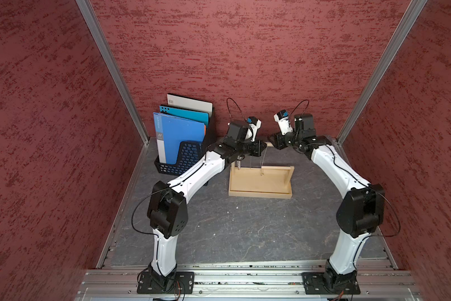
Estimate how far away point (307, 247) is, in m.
0.844
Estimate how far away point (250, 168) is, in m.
1.021
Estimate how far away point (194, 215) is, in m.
0.929
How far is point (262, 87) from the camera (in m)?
1.003
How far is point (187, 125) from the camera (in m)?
0.880
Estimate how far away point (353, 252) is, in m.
0.581
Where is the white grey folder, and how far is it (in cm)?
(188, 104), 99.7 cm
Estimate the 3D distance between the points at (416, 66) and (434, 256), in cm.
67.8
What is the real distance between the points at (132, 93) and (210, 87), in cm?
40.1
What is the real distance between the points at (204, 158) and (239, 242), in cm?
44.7
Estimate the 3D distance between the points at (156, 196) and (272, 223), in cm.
57.3
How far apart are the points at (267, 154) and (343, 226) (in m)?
0.658
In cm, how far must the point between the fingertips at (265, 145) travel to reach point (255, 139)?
10.8
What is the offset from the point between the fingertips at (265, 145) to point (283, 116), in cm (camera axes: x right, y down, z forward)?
5.6, -10.7, -6.4
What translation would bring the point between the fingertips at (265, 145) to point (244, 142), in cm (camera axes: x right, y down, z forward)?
-9.5, -0.6, -11.1
